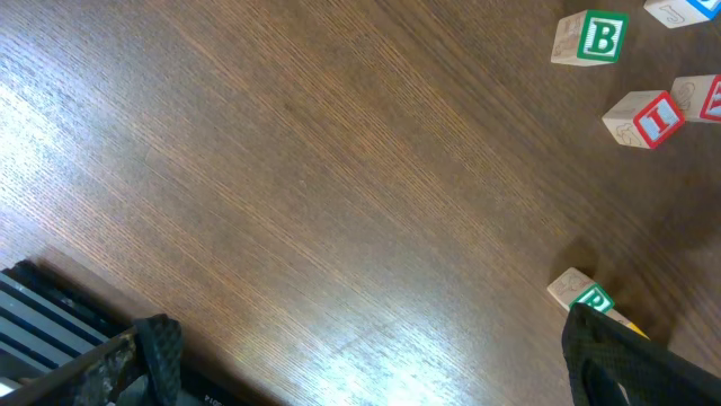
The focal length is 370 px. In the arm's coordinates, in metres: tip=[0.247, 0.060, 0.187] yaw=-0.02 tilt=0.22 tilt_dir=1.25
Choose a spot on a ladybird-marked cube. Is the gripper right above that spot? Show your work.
Ladybird-marked cube: pixel (592, 29)
Where the gripper would land: (343, 184)
Gap right in the image ≈ 0.164 m
Gap up in the image ≈ 0.110 m
Image right, in the arm's axes = (cos(yaw), sin(yaw)) = (cos(-0.02), sin(-0.02)) = (1.000, -0.020)
Image up, in the arm's axes = (-sin(yaw), cos(yaw)) = (0.020, 1.000)
Move = gap right × image right + gap up × image up = 0.164 × (1.000, -0.020) + 0.110 × (0.020, 1.000) = (0.166, 0.107) m
Goal = tip + move = (0.247, 0.060) + (0.166, 0.107) = (0.413, 0.167) m
Length of the move = √(0.166² + 0.107²) = 0.197 m
Lined up (within 0.02 m)? 0.197 ≥ 0.02, so no
